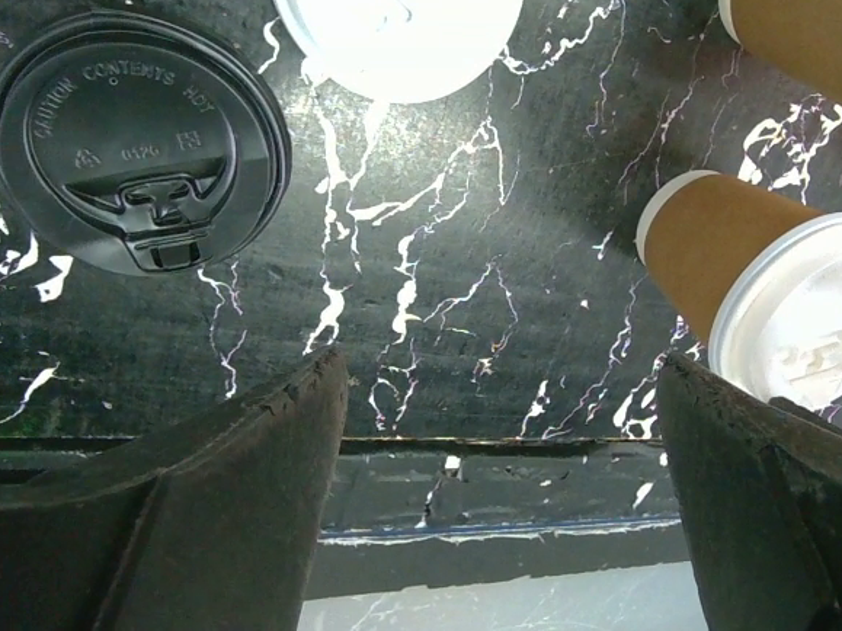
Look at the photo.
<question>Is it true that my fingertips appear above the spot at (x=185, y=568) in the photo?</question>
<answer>yes</answer>
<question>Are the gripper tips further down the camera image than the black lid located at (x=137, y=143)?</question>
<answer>yes</answer>
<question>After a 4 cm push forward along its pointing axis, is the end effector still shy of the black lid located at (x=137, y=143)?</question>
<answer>yes</answer>
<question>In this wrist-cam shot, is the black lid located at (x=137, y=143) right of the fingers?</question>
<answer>no</answer>
